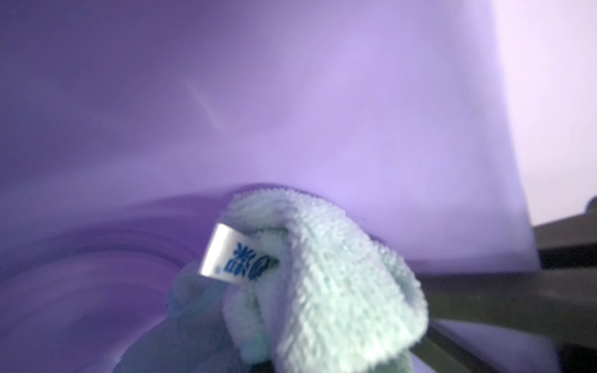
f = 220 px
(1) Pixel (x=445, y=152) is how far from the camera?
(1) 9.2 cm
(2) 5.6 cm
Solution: (2)
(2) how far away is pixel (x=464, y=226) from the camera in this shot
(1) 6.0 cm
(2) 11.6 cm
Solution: (1)
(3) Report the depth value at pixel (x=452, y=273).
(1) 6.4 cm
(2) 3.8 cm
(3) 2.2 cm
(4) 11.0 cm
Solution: (1)
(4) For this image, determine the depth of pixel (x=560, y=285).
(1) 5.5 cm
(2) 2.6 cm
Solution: (1)
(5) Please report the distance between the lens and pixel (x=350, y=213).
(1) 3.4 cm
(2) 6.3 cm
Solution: (2)
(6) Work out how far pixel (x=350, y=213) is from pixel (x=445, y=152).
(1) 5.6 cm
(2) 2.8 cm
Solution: (2)
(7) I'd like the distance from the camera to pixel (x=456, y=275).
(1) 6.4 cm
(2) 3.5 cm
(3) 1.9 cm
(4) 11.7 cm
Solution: (1)
